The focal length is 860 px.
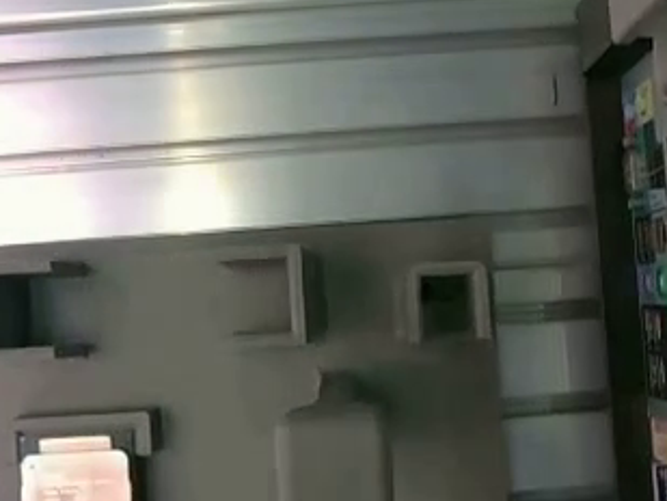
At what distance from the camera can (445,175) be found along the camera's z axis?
1.197 feet

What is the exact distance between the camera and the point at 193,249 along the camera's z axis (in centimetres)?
35.9

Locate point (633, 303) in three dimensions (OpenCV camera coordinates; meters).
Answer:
(0.123, 0.022, 0.343)

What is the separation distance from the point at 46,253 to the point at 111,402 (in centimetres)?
6.8

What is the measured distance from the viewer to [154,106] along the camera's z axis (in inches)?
14.54

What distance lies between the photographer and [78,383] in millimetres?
356

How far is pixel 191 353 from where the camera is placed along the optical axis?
0.36m

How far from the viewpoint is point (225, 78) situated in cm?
37.0

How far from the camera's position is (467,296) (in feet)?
1.09

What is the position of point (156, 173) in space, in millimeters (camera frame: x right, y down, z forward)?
(-75, -32, 367)

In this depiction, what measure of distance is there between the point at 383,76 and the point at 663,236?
13.5 cm

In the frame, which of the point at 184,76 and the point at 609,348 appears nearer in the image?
the point at 609,348

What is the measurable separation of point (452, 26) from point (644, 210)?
114 mm

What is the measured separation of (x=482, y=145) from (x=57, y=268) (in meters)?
0.18

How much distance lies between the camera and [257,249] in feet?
1.06

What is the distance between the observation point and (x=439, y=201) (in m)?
0.36

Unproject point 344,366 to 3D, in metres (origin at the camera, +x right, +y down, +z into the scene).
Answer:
(0.005, 0.048, 0.355)

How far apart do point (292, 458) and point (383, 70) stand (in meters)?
0.20

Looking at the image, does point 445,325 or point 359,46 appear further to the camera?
point 359,46

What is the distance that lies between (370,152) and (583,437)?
152 millimetres

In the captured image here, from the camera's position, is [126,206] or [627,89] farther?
[126,206]
